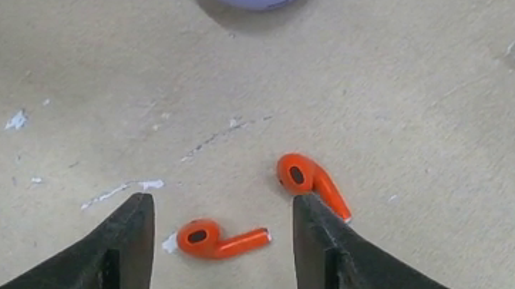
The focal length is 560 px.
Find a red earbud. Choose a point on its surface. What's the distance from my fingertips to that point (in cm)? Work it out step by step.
Where the fingertips would meet: at (222, 205), depth ≈ 15.0 cm
Red earbud: at (300, 174), depth ≈ 18.8 cm
Ahead = object depth - fingertip depth = 18.8 - 15.0 = 3.8 cm
Right of the fingertips ≈ 2.6 cm
Down from the fingertips ≈ -0.6 cm
Total distance = sqrt(ahead^2 + right^2 + down^2) = sqrt(3.8^2 + 2.6^2 + (-0.6)^2) = 4.6 cm
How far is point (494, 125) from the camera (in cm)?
20.5
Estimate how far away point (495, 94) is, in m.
0.21
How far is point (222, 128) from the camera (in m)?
0.20
